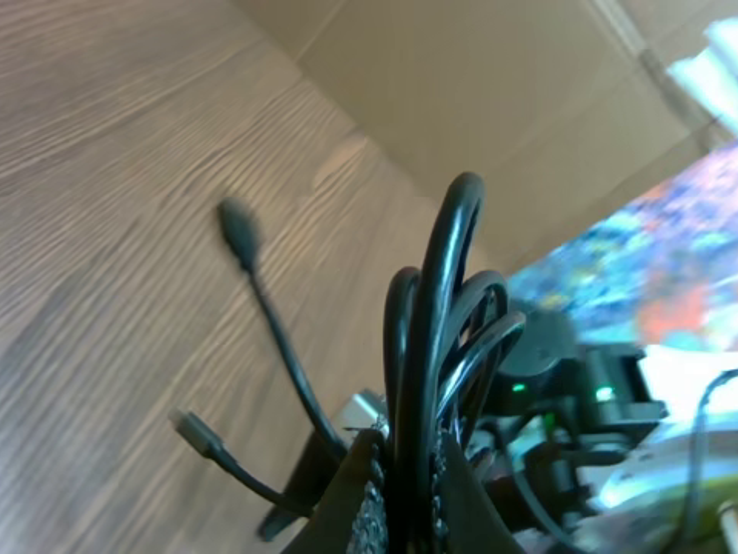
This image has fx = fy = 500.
**Question:** What's the distance from my viewpoint to point (182, 448)?
**Answer:** 434 mm, roughly.

**Question:** How much more distant from the viewpoint is point (305, 239) than point (89, 268)?
**Answer:** Depth difference is 213 mm.

**Question:** Tell which is farther away: point (623, 305) or point (537, 179).
**Answer:** I'd go with point (623, 305).

**Question:** Can you tell how much farther the camera is from point (291, 293) than from point (106, 228)?
**Answer:** Point (291, 293) is farther by 116 mm.

**Question:** Please give distance of point (537, 179) from point (305, 239).
**Answer:** Close to 478 mm.

